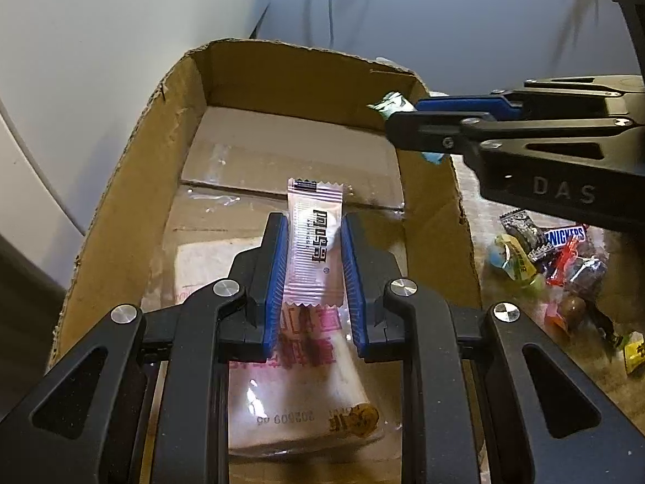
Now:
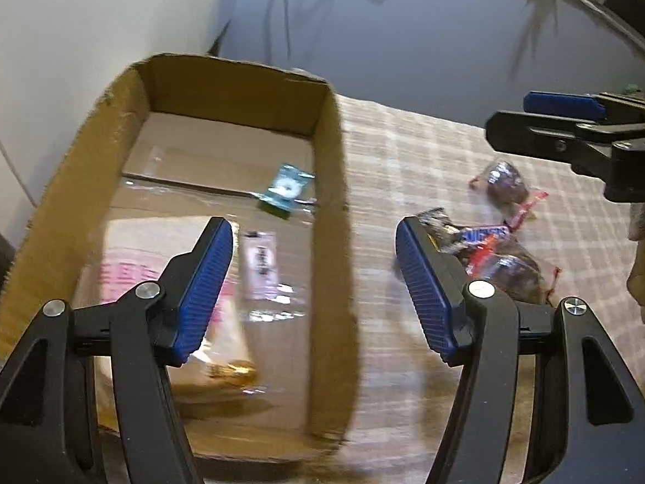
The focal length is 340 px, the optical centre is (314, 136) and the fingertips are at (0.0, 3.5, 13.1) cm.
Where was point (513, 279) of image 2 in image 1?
[595, 282]
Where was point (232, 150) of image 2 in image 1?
[306, 149]
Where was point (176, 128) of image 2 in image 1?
[238, 124]
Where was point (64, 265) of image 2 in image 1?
[122, 297]
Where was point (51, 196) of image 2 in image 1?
[104, 215]
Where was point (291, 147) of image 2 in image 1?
[371, 144]
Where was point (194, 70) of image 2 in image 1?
[260, 58]
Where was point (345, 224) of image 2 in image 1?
[464, 235]
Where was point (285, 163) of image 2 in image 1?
[367, 163]
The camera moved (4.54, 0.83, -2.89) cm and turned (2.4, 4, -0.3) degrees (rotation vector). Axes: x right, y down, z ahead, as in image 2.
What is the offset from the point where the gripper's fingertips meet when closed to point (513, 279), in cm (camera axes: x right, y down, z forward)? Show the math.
In image 1: (595, 282)
Lens distortion: too large to triangulate
Depth ≈ 21.0 cm
Right of the camera ≈ 15.3 cm
Down from the camera ≈ 10.9 cm
From the fingertips = (right, down, depth) - fingertips = (15.3, 10.9, 21.0) - (0.0, 3.5, 13.1) = (15.3, 7.4, 7.9) cm
Between the fingers? no
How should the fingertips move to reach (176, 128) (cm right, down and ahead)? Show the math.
In image 1: (238, 124)
Lens distortion: too large to triangulate
Depth ≈ 27.9 cm
Right of the camera ≈ -12.0 cm
Down from the camera ≈ -0.7 cm
From the fingertips = (right, down, depth) - fingertips = (-12.0, -0.7, 27.9) - (0.0, 3.5, 13.1) = (-12.0, -4.2, 14.8) cm
Between the fingers? no
